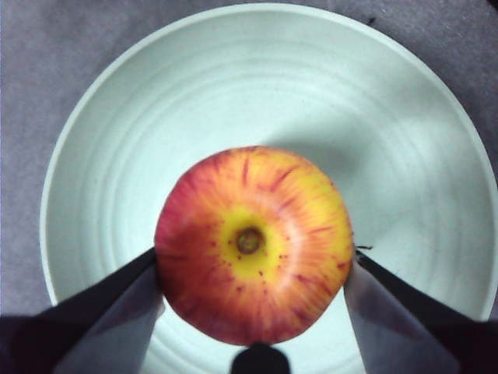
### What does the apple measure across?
Approximately 6 cm.

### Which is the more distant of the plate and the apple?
The plate.

